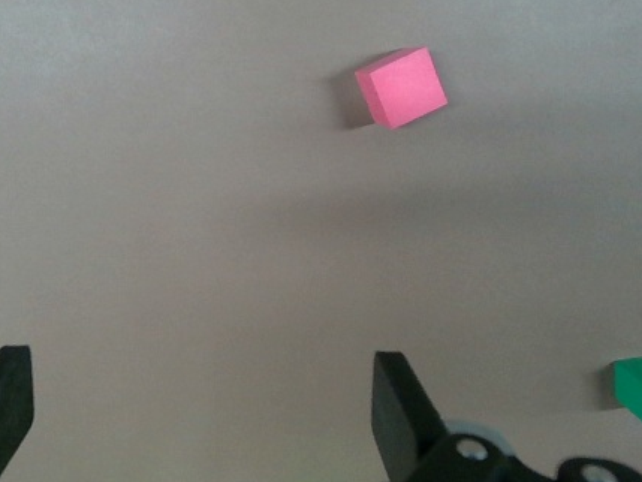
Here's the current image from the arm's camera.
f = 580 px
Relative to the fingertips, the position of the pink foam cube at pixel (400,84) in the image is higher.
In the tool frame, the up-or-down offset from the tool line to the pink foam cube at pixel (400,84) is 0.10 m up.
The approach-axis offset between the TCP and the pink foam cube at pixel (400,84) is 0.40 m.
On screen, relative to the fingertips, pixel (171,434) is lower.
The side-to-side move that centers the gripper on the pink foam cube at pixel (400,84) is 0.16 m to the right.
